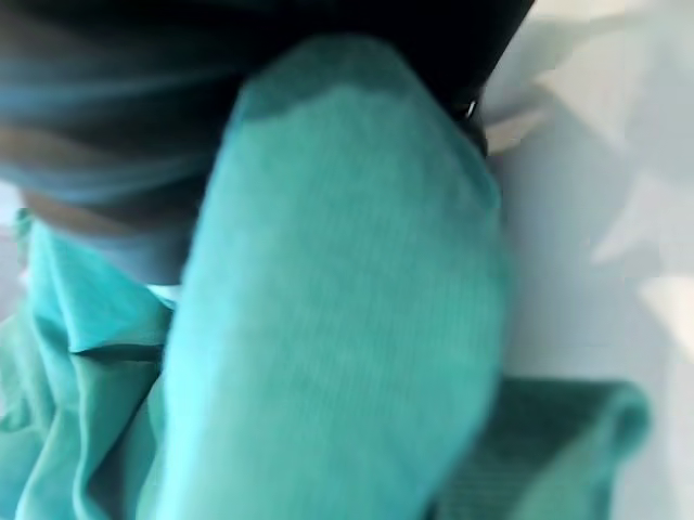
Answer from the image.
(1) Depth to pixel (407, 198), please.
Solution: roughly 5.1 centimetres
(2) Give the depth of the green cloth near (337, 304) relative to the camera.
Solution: roughly 4.8 centimetres
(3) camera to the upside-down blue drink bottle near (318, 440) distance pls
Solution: not in this picture
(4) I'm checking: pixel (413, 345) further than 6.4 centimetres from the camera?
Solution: no
